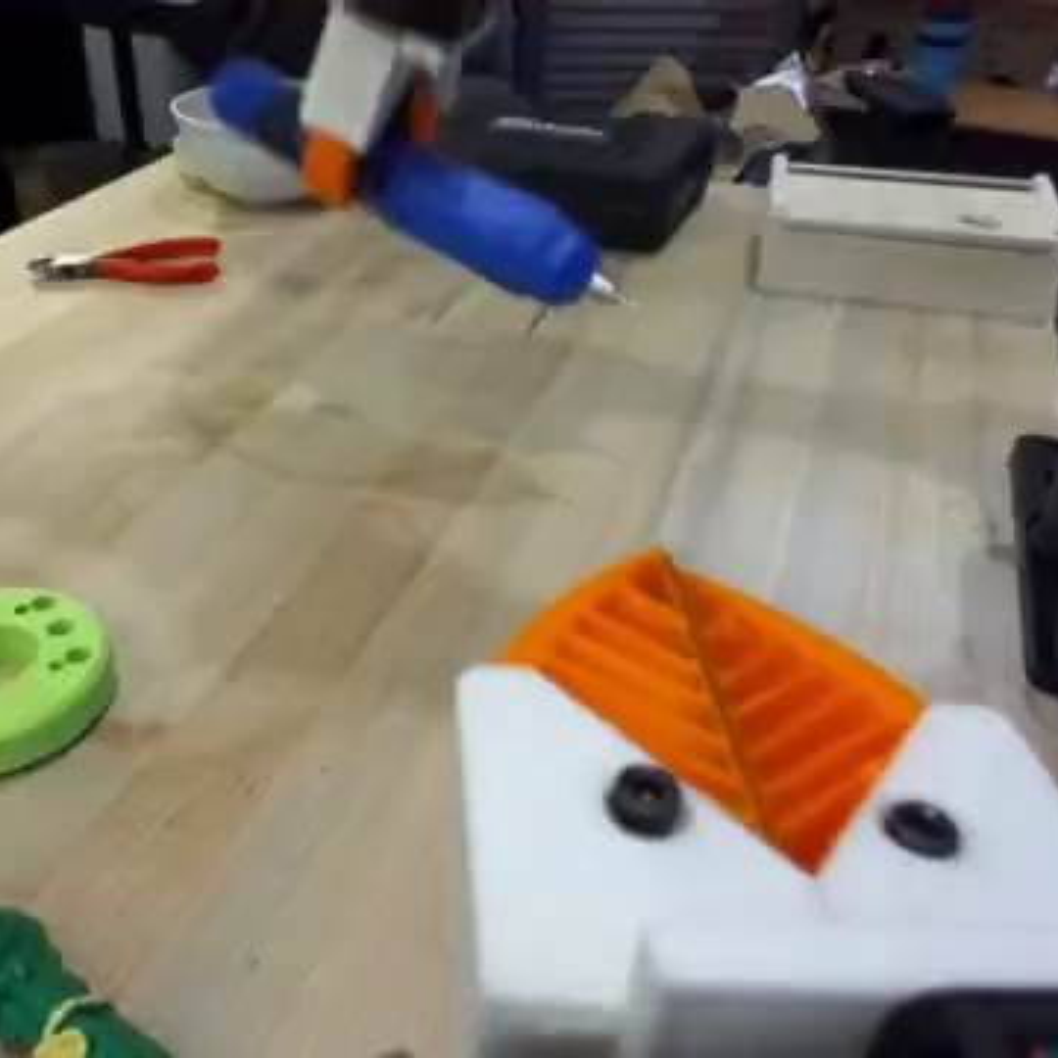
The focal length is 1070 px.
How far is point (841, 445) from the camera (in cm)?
56.5
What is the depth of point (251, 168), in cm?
82.6
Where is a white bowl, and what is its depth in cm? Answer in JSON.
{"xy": [248, 180], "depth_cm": 83.5}
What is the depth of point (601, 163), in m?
0.771
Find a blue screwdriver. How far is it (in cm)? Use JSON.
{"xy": [445, 204], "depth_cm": 47.8}
